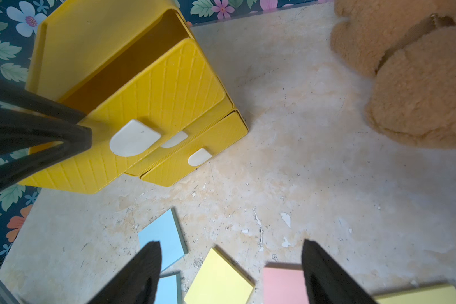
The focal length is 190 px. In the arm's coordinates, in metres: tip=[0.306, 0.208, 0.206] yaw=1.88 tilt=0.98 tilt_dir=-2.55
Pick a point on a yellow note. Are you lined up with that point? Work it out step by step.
Yellow note: at (220, 290)
Going straight down, the gripper lands at: (281, 247)
Offset right in the picture: about -0.090 m
Offset up in the picture: about -0.052 m
Picture right, in the arm's axes = (cos(yaw), sin(yaw)) = (cos(1.88), sin(1.88)) = (-0.304, 0.953)
Picture up, in the arm's axes = (-sin(yaw), cos(yaw)) = (-0.953, -0.304)
Move = offset right * picture right + offset up * picture up = -0.090 * (-0.304, 0.953) + (-0.052) * (-0.953, -0.304) = (0.077, -0.070) m
Target = tip + move = (0.306, 0.208) + (0.077, -0.070) = (0.383, 0.138) m
Length of the move = sqrt(0.077^2 + (-0.070)^2) = 0.104 m
Lined up (within 0.02 m)? 0.104 >= 0.02, so no
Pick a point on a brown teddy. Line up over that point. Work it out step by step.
Brown teddy: at (403, 39)
Going straight down, the gripper lands at: (281, 247)
Offset right in the picture: about 0.171 m
Offset up in the picture: about 0.201 m
Picture right, in the arm's axes = (cos(yaw), sin(yaw)) = (cos(1.88), sin(1.88)) = (-0.304, 0.953)
Picture up, in the arm's axes = (-sin(yaw), cos(yaw)) = (-0.953, -0.304)
Move = offset right * picture right + offset up * picture up = 0.171 * (-0.304, 0.953) + 0.201 * (-0.953, -0.304) = (-0.244, 0.102) m
Target = tip + move = (0.306, 0.208) + (-0.244, 0.102) = (0.062, 0.310) m
Length of the move = sqrt((-0.244)^2 + 0.102^2) = 0.264 m
Already lined up (within 0.02 m)? 0.264 >= 0.02, so no
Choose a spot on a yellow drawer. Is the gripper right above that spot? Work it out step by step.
Yellow drawer: at (229, 130)
Going straight down, the gripper lands at: (281, 247)
Offset right in the picture: about -0.055 m
Offset up in the picture: about 0.155 m
Picture right, in the arm's axes = (cos(yaw), sin(yaw)) = (cos(1.88), sin(1.88)) = (-0.304, 0.953)
Picture up, in the arm's axes = (-sin(yaw), cos(yaw)) = (-0.953, -0.304)
Move = offset right * picture right + offset up * picture up = -0.055 * (-0.304, 0.953) + 0.155 * (-0.953, -0.304) = (-0.131, -0.100) m
Target = tip + move = (0.306, 0.208) + (-0.131, -0.100) = (0.175, 0.108) m
Length of the move = sqrt((-0.131)^2 + (-0.100)^2) = 0.165 m
Lined up (within 0.02 m)? 0.165 >= 0.02, so no
